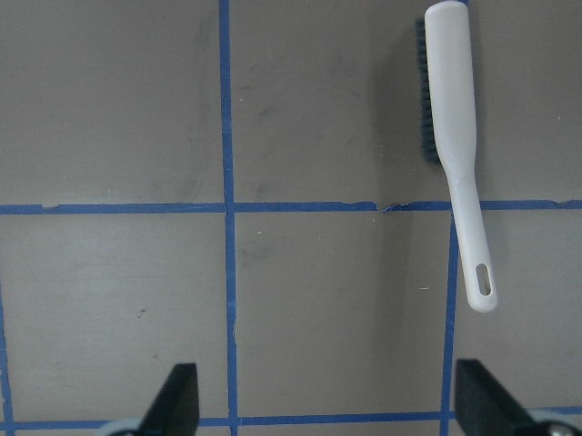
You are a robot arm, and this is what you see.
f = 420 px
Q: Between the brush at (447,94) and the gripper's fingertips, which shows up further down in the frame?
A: the gripper's fingertips
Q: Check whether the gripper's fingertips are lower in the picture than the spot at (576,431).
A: no
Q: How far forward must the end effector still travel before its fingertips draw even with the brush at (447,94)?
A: about 8.9 inches
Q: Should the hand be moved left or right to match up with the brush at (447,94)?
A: right
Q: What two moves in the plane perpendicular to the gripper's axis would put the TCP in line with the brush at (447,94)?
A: right by 4.9 inches / up by 5.8 inches
